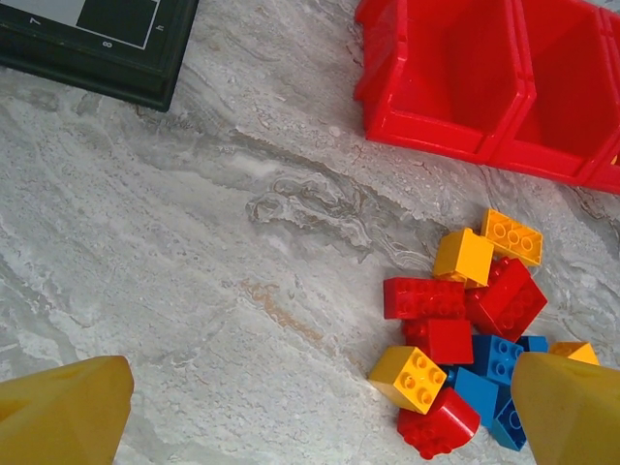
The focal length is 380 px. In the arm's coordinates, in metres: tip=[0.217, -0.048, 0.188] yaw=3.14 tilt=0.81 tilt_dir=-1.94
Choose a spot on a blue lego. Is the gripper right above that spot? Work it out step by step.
Blue lego: at (477, 389)
Spot straight below the gripper: (227, 358)
Error right in the image ~ 0.178 m
Error up in the image ~ -0.023 m
Image right, in the arm's axes = (cos(yaw), sin(yaw)) = (cos(3.14), sin(3.14)) = (-1.000, 0.002)
Image up, in the arm's axes = (-sin(yaw), cos(yaw)) = (-0.002, -1.000)
Move = error right * image right + error up * image up = 0.178 * (-1.000, 0.002) + (-0.023) * (-0.002, -1.000) = (-0.178, 0.023) m
Goal = tip + move = (0.217, -0.048) + (-0.178, 0.023) = (0.039, -0.025) m
Length of the move = sqrt((-0.178)**2 + 0.023**2) = 0.179 m
Lined up (within 0.02 m)? 0.179 >= 0.02, so no
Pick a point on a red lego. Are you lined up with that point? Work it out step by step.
Red lego: at (449, 426)
Spot straight below the gripper: (227, 358)
Error right in the image ~ 0.145 m
Error up in the image ~ -0.045 m
Image right, in the arm's axes = (cos(yaw), sin(yaw)) = (cos(3.14), sin(3.14)) = (-1.000, 0.002)
Image up, in the arm's axes = (-sin(yaw), cos(yaw)) = (-0.002, -1.000)
Move = error right * image right + error up * image up = 0.145 * (-1.000, 0.002) + (-0.045) * (-0.002, -1.000) = (-0.145, 0.045) m
Goal = tip + move = (0.217, -0.048) + (-0.145, 0.045) = (0.072, -0.003) m
Length of the move = sqrt((-0.145)**2 + 0.045**2) = 0.152 m
Lined up (within 0.02 m)? 0.152 >= 0.02, so no
